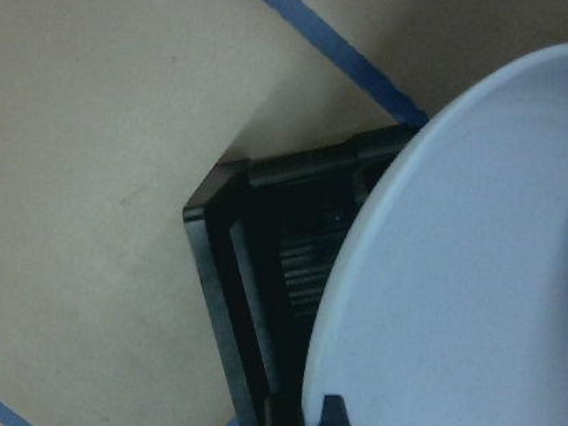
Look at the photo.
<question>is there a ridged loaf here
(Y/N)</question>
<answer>N</answer>
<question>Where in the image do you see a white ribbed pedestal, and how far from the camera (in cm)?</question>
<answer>white ribbed pedestal not visible</answer>
